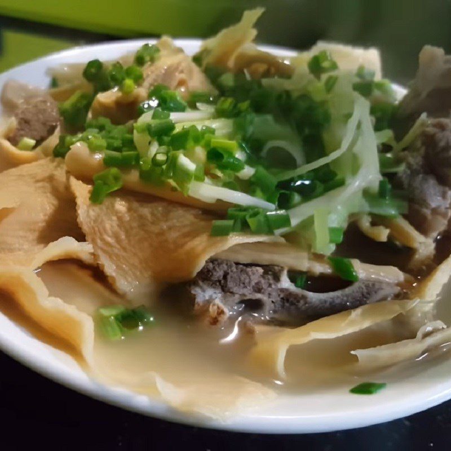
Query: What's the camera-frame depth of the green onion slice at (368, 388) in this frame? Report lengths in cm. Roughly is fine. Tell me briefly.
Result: The depth of the green onion slice at (368, 388) is 26cm.
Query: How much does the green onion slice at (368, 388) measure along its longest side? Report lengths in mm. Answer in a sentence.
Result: The span of the green onion slice at (368, 388) along its longest direction is 12mm.
